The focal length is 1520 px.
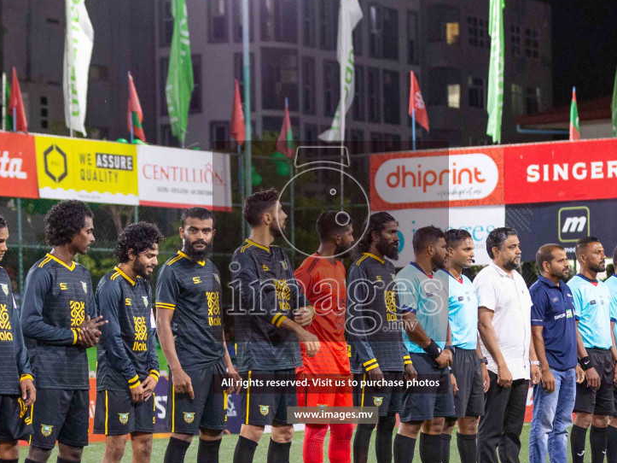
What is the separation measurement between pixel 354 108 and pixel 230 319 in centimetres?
6339

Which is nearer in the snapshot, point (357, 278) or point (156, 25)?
point (357, 278)

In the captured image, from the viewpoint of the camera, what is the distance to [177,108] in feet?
104

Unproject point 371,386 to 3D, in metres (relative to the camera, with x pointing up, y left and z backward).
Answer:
(-1.13, -0.46, -11.03)

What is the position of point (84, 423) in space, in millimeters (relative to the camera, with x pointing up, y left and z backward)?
(-1251, 1460, -9900)

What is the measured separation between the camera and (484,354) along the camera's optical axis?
12.6 m

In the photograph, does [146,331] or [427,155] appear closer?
[146,331]

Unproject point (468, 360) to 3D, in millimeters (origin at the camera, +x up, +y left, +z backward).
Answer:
(-1027, -1275, -12026)

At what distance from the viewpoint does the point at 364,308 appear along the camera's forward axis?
1081 centimetres

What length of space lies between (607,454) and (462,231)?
9.02 feet

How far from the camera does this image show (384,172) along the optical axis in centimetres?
2771

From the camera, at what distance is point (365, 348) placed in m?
11.0

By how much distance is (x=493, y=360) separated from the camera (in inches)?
498

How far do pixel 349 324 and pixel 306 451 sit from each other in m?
0.96

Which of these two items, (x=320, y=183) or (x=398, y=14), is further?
(x=398, y=14)

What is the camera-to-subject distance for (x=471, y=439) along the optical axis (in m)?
12.1

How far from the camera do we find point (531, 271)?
29.6 metres

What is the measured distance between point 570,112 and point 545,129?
2341 millimetres

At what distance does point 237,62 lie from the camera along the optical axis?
69.3 meters

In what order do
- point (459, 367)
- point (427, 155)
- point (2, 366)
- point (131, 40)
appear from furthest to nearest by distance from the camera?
point (131, 40) > point (427, 155) > point (459, 367) > point (2, 366)

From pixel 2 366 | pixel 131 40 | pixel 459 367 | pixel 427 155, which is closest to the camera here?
pixel 2 366

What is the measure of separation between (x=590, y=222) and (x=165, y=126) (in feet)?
150

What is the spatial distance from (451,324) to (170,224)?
1716 cm
